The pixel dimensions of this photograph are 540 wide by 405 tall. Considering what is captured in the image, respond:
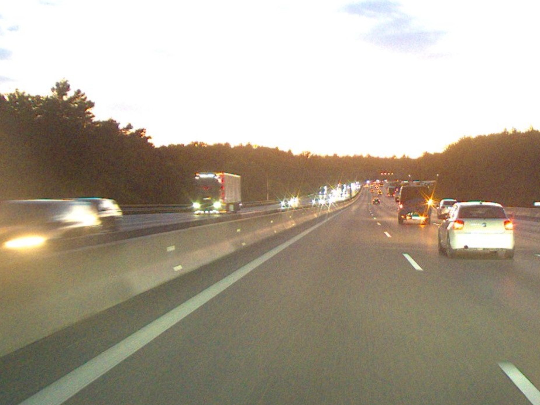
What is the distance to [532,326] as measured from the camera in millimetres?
11049

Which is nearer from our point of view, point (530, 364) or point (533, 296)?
point (530, 364)

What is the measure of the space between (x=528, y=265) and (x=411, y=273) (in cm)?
400

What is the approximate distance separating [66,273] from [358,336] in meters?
3.69

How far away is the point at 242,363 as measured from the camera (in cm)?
879

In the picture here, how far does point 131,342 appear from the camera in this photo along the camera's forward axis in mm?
10185

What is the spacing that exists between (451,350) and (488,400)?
2368mm

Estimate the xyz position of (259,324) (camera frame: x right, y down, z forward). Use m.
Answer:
(-0.12, 1.40, 11.46)

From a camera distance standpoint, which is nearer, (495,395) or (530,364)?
(495,395)

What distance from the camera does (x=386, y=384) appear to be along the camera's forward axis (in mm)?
7782

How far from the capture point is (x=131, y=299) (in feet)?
46.4

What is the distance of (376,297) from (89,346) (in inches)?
228

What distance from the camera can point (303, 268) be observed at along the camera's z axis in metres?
20.5

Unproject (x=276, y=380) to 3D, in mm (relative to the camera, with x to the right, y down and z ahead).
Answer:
(60, 1431, 8045)

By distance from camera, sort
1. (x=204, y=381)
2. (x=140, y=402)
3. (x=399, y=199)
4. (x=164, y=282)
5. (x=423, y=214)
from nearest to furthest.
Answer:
(x=140, y=402) < (x=204, y=381) < (x=164, y=282) < (x=423, y=214) < (x=399, y=199)

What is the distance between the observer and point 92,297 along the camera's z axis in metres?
12.5

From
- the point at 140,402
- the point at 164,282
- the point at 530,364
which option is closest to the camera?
the point at 140,402

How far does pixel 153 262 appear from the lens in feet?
54.2

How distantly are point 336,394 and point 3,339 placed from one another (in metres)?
3.58

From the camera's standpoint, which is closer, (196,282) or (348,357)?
(348,357)

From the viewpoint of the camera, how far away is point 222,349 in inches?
381

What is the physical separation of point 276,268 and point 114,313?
8083 millimetres

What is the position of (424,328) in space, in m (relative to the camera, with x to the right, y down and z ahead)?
(1.81, 1.42, 11.01)
